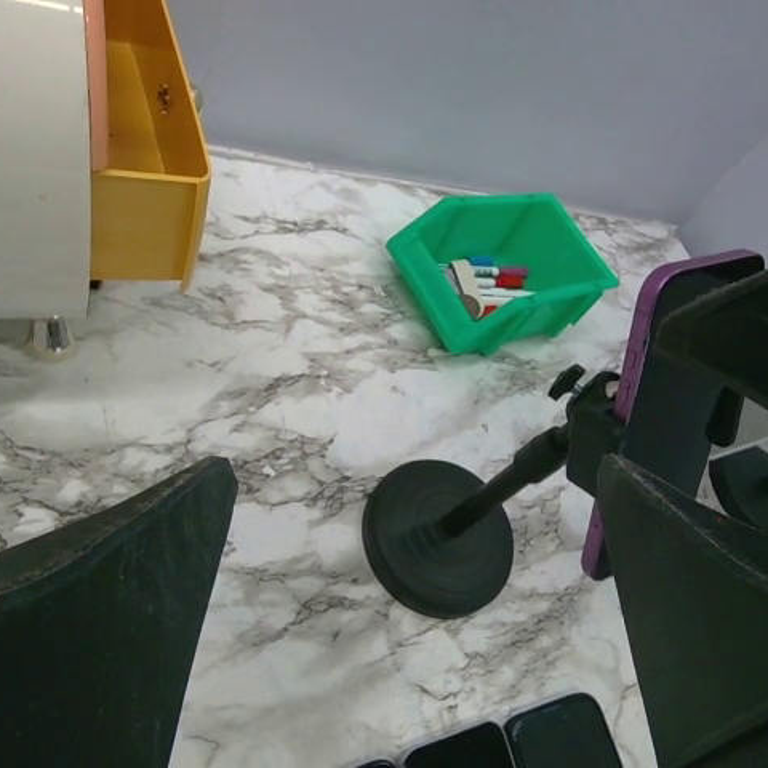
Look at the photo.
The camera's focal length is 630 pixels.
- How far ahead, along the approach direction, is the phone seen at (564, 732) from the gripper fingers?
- 0.3 inches
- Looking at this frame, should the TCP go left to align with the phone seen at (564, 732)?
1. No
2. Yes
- 1
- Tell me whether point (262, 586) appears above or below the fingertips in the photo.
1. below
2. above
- 1
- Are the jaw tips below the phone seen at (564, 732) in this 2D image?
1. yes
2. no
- 2
